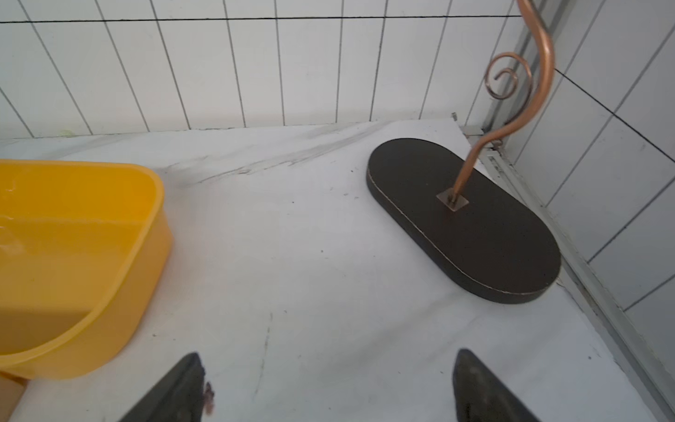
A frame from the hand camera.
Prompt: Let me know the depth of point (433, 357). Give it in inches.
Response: 10.1 inches

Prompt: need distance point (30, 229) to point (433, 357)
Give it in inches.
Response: 15.5 inches

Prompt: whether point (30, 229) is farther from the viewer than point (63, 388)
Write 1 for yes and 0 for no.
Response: 1

